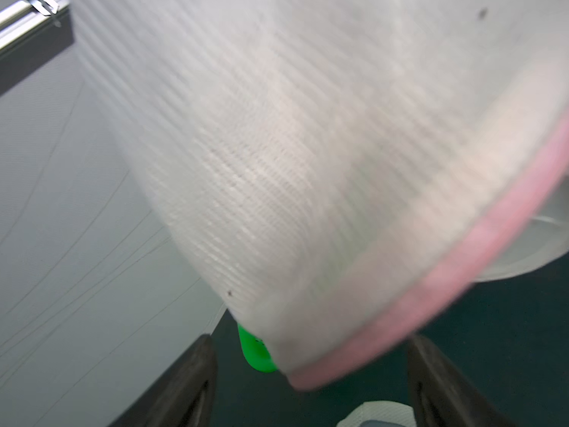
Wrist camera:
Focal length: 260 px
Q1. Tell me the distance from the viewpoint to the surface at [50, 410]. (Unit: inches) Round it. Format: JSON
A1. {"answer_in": 18}

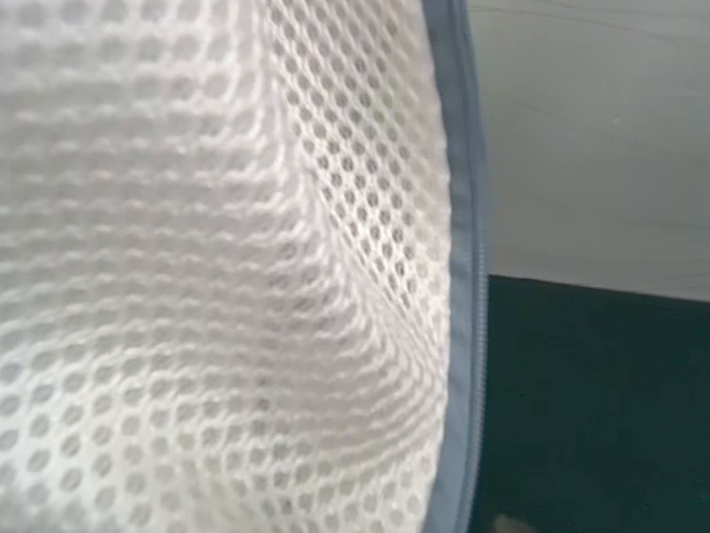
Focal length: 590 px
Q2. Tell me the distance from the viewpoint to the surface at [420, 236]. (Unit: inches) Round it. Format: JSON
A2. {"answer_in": 4}

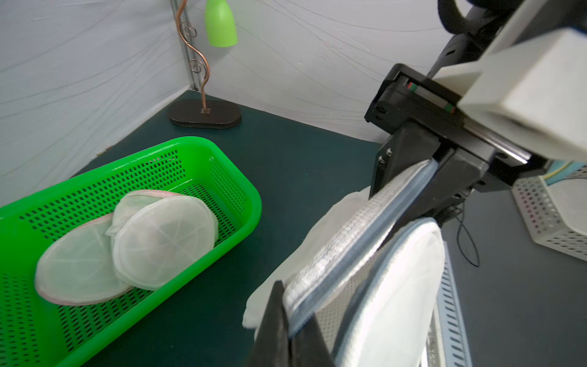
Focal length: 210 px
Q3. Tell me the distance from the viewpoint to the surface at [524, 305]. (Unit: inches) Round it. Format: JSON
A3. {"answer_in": 16}

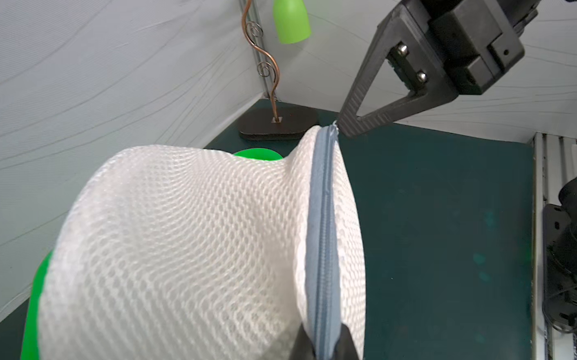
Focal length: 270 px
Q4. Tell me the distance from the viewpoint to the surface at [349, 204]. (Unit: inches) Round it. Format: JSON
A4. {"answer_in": 5}

